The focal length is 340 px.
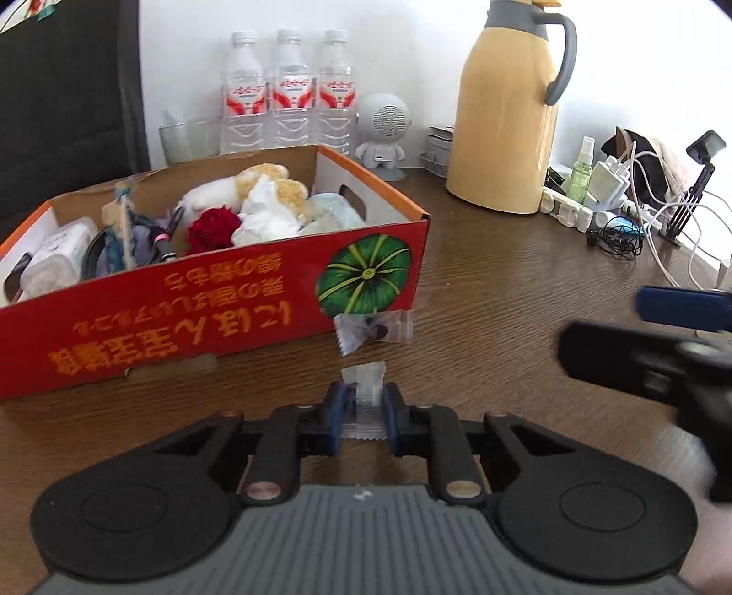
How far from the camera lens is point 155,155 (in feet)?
1.286

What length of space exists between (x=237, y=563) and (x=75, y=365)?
18.4 cm

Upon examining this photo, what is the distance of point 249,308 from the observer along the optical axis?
176mm

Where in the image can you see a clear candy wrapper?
(366, 389)

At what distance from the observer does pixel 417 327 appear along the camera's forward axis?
0.225 m

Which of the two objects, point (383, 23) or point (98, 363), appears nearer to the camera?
point (98, 363)

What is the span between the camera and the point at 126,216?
0.724 feet

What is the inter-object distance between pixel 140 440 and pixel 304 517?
14.0cm

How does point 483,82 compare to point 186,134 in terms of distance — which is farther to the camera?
point 186,134

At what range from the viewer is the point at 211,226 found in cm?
26.0

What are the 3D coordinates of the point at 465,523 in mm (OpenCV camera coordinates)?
(17, 38, 49)

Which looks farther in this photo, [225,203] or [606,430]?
[225,203]

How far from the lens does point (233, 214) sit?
27.9 centimetres

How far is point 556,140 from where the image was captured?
644 mm

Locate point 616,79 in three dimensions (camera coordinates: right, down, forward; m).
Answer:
(0.701, -0.632, 0.594)

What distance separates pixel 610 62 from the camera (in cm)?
55.3

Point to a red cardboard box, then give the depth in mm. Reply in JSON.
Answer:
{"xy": [192, 316], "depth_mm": 164}

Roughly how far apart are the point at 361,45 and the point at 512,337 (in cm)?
47.0

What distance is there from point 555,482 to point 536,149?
1.413 ft
